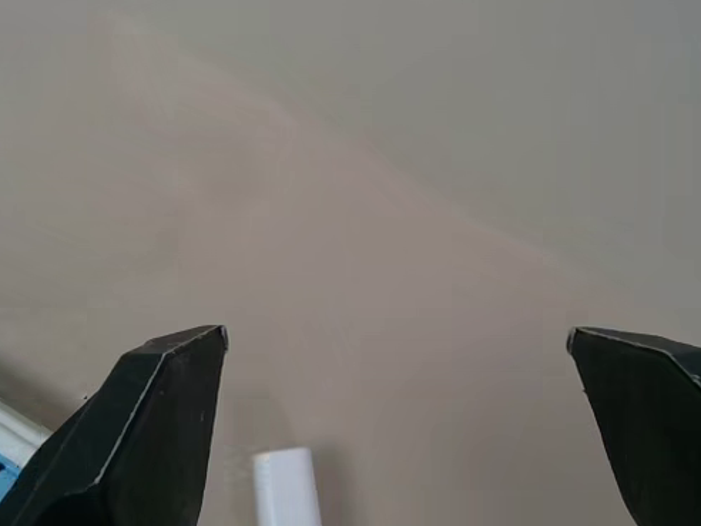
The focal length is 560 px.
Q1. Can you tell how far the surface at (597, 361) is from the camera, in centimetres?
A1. Somewhere near 9.4 centimetres.

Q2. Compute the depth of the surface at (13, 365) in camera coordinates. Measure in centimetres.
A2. I'd estimate 23.9 centimetres.

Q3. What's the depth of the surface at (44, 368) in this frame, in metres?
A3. Maybe 0.241 metres.

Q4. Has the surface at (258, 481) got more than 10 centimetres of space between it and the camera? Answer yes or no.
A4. yes

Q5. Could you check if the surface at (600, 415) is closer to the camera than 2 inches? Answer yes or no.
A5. no

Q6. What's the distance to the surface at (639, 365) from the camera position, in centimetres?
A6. Approximately 8.1 centimetres.

